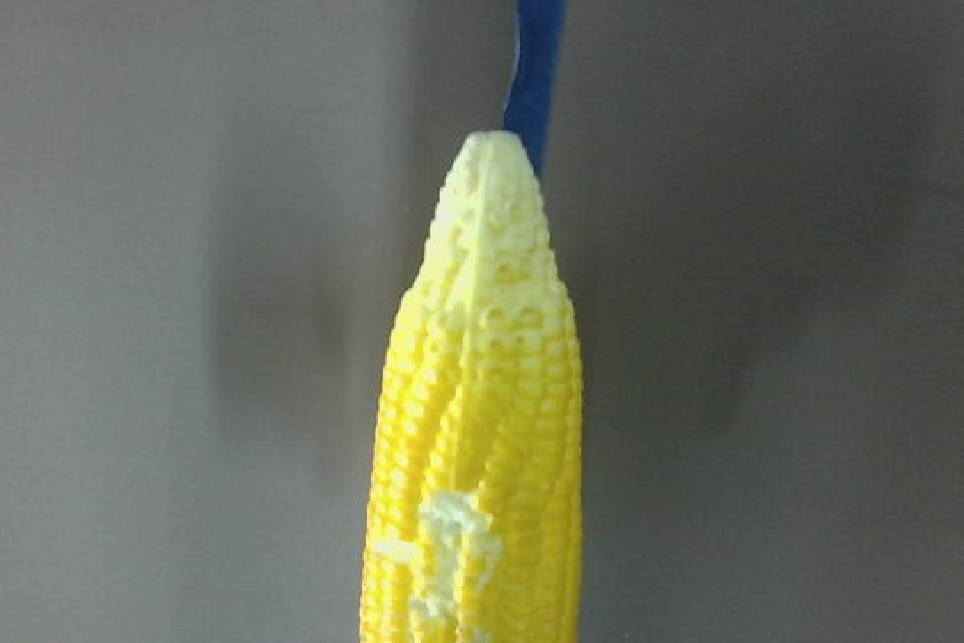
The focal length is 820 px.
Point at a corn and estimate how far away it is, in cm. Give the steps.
Position in the image: (473, 533)
Edge pixels: (373, 461), (579, 474)
Size in the image = sqrt((579 - 373)**2 + (474 - 461)**2) = 206 px
Real size ~ 4.4 cm
Distance from the camera = focal length * real size / size in the image = 820 * 4.4 / 206 = 17.5 cm
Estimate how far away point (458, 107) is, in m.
0.185
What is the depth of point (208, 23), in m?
0.180
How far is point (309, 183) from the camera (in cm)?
19.0
